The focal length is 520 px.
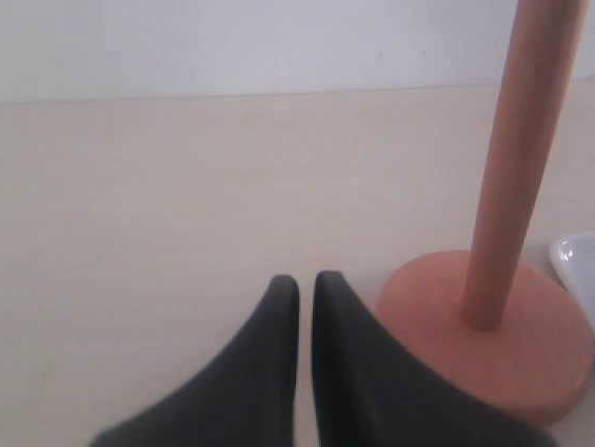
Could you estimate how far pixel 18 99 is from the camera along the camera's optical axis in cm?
64.0

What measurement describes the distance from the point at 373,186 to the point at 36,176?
1.067ft

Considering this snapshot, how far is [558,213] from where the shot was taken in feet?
1.408

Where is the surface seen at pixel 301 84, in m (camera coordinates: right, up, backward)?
(0.005, 0.173, -0.638)

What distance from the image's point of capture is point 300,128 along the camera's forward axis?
0.569 meters

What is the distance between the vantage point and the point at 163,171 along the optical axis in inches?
19.99

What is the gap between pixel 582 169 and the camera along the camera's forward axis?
0.481 meters

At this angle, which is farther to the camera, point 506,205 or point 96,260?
point 96,260

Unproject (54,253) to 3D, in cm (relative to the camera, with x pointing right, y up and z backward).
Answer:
(-19.2, -2.3, -41.8)

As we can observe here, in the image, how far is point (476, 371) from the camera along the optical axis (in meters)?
0.287

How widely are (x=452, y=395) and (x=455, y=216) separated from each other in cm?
37.9

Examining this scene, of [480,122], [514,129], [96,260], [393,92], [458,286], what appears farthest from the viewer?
[393,92]

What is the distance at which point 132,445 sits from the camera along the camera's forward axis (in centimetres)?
5.4

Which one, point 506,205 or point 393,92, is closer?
point 506,205

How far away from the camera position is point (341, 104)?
2.017 ft

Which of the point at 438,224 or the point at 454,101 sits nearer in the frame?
the point at 438,224

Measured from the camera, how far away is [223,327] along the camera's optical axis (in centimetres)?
34.9

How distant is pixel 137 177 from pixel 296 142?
0.164 m

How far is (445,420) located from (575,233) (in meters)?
0.390

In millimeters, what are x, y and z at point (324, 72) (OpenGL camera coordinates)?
(34, 186, -629)

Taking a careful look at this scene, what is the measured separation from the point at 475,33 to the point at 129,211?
17.33 inches

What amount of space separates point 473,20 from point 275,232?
0.369 meters

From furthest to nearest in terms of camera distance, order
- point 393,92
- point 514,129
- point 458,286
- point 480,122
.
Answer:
point 393,92 → point 480,122 → point 458,286 → point 514,129
